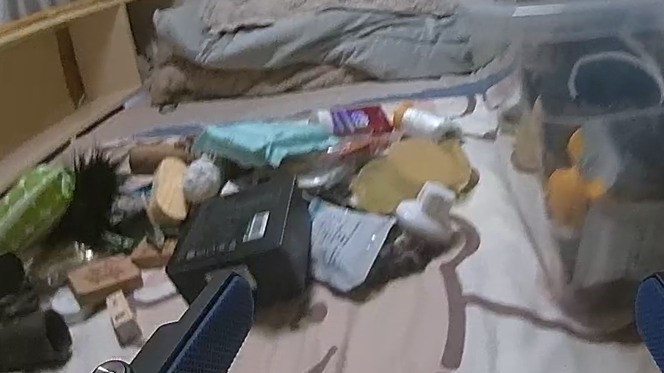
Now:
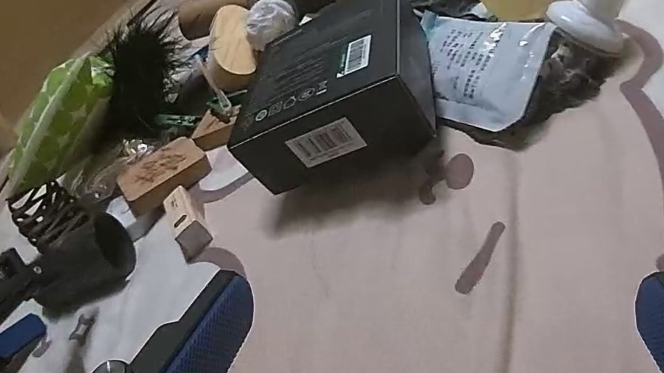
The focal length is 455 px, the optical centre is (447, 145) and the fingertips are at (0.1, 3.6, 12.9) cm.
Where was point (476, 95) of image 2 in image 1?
[336, 263]
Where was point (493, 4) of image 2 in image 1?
[363, 197]
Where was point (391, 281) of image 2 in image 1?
out of view
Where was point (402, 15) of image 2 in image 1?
[291, 204]
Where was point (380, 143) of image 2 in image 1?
[269, 288]
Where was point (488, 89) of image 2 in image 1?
[344, 260]
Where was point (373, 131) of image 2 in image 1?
[264, 280]
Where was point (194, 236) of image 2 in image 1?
[129, 329]
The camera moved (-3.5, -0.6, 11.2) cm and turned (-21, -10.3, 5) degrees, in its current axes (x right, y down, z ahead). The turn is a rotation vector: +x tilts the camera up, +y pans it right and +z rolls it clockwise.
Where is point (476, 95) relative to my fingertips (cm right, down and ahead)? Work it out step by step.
In image 1: (336, 263)
Lens distortion: too large to triangulate
Depth by eye ≈ 24.1 cm
Right of the camera = (x - centre x) × depth / focal length = (476 - 447) × 24.1 / 455 = 1.5 cm
Down from the camera = (y - centre y) × depth / focal length = (95 - 145) × 24.1 / 455 = -2.6 cm
From the fingertips = (right, down, depth) - fingertips = (1.5, -2.6, 24.1) - (0.1, 3.6, 12.9) = (1.4, -6.2, 11.2) cm
If I closed now, would that point be between the fingertips? no
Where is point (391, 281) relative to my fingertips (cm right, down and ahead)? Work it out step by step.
In image 1: out of view, so can't triangulate
Depth by eye ≈ 18.6 cm
Right of the camera ≈ -2.4 cm
Down from the camera ≈ 5.8 cm
From the fingertips = (right, down, depth) - fingertips = (-2.4, 5.8, 18.6) - (0.1, 3.6, 12.9) = (-2.5, 2.2, 5.7) cm
If I closed now, would that point be between the fingertips? no
